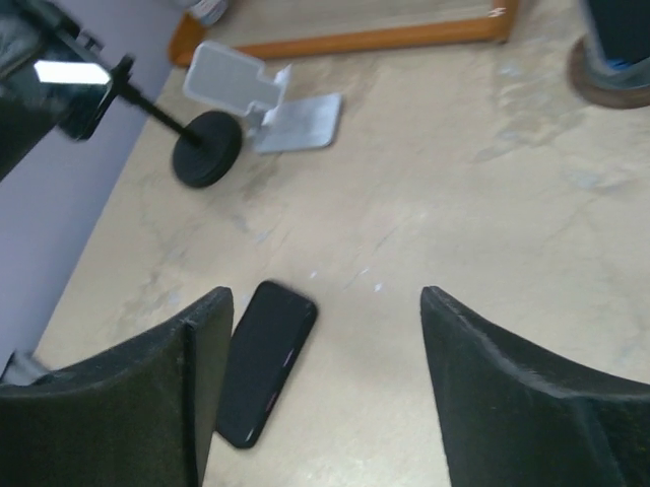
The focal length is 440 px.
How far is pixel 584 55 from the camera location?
1.197 feet

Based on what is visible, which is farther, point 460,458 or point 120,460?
point 460,458

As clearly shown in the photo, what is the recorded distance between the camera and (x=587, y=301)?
0.307m

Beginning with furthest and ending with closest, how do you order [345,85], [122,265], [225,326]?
1. [122,265]
2. [345,85]
3. [225,326]

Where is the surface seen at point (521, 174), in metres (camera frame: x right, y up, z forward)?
(0.163, 0.058, 0.364)

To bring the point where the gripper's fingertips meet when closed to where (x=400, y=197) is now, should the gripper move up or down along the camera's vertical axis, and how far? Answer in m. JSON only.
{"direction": "up", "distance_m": 0.061}

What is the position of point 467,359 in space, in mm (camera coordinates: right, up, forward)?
(32, -26, 98)

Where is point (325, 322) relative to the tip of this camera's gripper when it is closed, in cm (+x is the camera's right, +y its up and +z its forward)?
(0.0, -5.5, 25.8)

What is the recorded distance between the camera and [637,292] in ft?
0.965

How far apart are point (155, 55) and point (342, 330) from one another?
563 millimetres

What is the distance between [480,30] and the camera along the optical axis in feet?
1.341

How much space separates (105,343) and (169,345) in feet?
1.747

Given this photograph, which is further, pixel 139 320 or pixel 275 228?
pixel 139 320

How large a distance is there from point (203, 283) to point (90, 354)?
0.640 ft

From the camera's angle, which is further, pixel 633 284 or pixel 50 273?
pixel 50 273

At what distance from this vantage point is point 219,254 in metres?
0.508

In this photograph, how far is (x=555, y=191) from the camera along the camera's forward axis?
345 millimetres

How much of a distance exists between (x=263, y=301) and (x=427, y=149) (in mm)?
216

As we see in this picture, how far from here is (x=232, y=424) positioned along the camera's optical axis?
0.406 metres

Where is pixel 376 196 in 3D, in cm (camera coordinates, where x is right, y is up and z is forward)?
(5.0, 4.6, 42.8)

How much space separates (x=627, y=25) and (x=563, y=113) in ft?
0.282

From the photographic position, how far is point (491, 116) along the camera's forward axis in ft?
1.303

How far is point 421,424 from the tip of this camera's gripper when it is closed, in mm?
232

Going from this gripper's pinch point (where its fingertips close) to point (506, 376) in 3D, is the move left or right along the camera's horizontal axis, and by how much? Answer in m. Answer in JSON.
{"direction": "right", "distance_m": 0.032}

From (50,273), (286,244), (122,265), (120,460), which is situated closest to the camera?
(120,460)

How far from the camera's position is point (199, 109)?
2.072 feet

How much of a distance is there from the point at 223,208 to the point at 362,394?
0.920 feet
